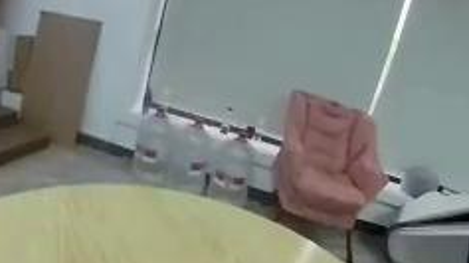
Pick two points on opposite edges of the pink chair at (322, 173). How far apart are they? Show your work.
Real span: about 56.2 cm
Edge pixels: (279, 155), (373, 195)
Span in pixels = sqrt((373 - 279)^2 + (195 - 155)^2) = 102 px
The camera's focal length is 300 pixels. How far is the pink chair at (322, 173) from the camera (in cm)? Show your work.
Depth = focal length * real span / span in pixels = 300 * 56.2 / 102 = 165.3 cm
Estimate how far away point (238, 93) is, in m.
2.075
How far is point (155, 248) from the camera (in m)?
0.337
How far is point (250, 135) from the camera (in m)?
2.087
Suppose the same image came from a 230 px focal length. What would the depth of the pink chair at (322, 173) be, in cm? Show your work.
Depth = focal length * real span / span in pixels = 230 * 56.2 / 102 = 126.7 cm
